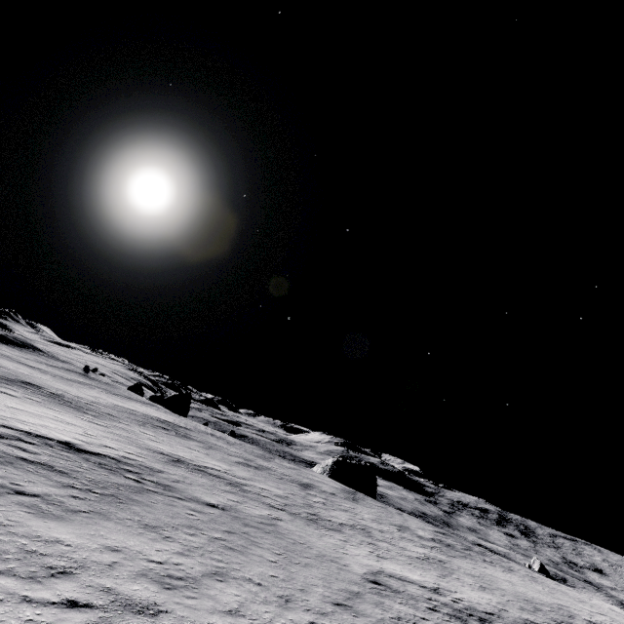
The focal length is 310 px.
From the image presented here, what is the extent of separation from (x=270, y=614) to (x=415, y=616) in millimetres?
7163

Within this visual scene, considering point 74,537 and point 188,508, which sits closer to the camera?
point 74,537

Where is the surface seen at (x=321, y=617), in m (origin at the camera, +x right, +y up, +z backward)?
(0.25, -8.39, -8.56)

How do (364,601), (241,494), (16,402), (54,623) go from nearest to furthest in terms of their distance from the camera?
(54,623) < (364,601) < (241,494) < (16,402)

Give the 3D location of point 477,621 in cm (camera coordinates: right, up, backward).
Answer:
(721, -1351, -1362)

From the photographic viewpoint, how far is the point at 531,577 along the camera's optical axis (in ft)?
103

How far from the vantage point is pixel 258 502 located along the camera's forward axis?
20.0 m

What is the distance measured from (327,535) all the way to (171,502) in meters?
9.92

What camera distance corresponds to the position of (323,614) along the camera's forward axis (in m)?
8.78

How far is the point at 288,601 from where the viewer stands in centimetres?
878

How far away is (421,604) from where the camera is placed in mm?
12969

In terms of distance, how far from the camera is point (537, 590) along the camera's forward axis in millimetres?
25812

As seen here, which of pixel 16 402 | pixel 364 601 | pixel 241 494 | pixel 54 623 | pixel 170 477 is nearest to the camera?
pixel 54 623

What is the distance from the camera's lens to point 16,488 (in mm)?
9031

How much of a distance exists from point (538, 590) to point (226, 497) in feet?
91.9

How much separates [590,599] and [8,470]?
49.8m

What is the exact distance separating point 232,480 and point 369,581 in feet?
45.3

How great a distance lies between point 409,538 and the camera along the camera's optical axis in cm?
2855

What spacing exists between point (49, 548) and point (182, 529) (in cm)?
490

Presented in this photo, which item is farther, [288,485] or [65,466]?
[288,485]

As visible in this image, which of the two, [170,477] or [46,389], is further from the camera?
[46,389]

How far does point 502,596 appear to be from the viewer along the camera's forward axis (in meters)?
20.1

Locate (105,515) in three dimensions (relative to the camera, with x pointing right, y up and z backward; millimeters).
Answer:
(-6367, -6276, -9633)
